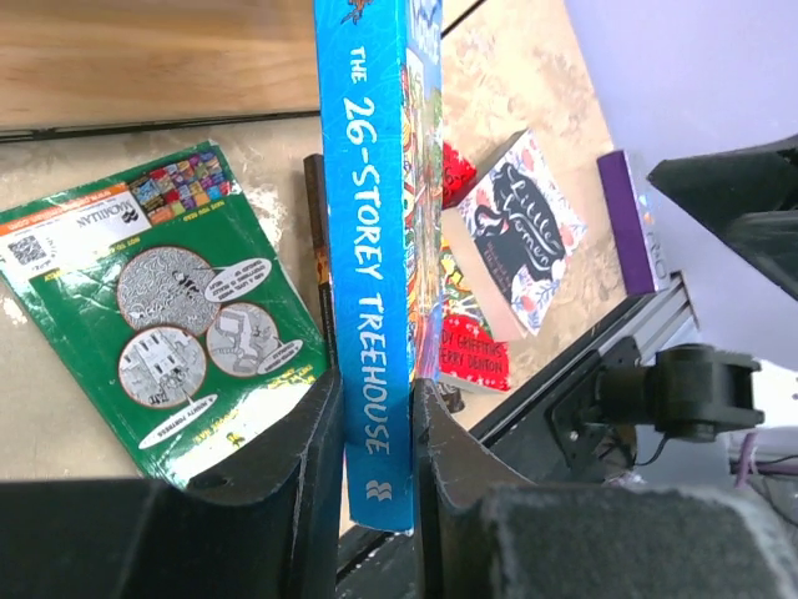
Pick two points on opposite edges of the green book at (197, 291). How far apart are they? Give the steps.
Physical size ≈ 12.8 cm
Endpoints: (65, 364), (273, 251)
Size in the image = √((273 − 65)² + (364 − 251)²) = 237 px
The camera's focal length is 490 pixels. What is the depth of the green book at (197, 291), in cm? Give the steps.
Depth = focal length × physical size / size in the image = 490 × 12.8 / 237 = 26.5 cm
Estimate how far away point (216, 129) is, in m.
0.332
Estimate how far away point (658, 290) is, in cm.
60.5
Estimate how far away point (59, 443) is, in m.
0.254
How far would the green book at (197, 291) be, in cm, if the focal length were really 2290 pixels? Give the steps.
Depth = focal length × physical size / size in the image = 2290 × 12.8 / 237 = 123.7 cm
